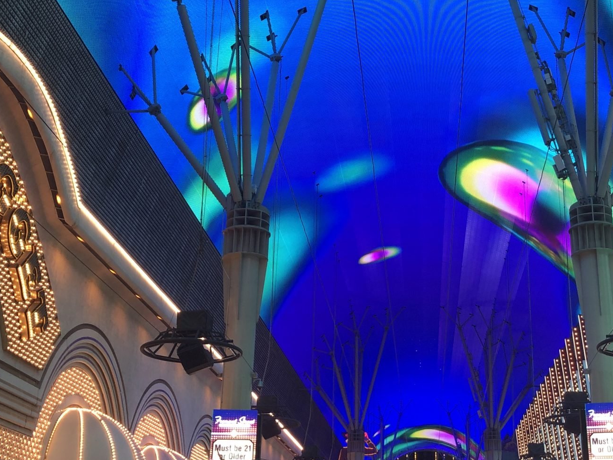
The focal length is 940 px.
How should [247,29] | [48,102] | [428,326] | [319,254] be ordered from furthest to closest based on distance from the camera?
[428,326] > [319,254] > [247,29] > [48,102]

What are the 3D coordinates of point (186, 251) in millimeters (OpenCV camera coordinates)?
(-4008, 716, 32402)

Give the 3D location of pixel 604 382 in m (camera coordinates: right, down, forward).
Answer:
(6.46, 3.32, 19.79)

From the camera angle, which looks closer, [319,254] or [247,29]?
[247,29]

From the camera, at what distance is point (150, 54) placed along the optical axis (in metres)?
26.5

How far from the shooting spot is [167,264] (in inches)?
1207

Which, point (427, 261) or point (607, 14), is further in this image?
point (427, 261)

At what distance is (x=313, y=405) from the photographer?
6882 centimetres

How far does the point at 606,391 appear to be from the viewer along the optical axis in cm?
1970

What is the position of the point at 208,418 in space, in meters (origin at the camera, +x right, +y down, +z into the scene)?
(-3.85, 7.56, 38.30)

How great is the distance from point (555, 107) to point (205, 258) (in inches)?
699

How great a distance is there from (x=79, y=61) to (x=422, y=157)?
21.1 meters

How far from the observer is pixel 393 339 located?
66738 millimetres

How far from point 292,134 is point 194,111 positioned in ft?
23.1

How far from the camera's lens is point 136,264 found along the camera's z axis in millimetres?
27137

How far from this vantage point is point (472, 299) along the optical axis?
2316 inches

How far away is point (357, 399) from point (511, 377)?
18688 mm

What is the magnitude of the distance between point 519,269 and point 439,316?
13289 mm

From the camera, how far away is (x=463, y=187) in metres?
43.6

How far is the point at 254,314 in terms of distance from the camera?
2370cm

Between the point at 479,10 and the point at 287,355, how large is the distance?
117ft

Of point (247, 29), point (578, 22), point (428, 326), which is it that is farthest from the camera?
point (428, 326)

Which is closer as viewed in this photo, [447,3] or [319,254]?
[447,3]
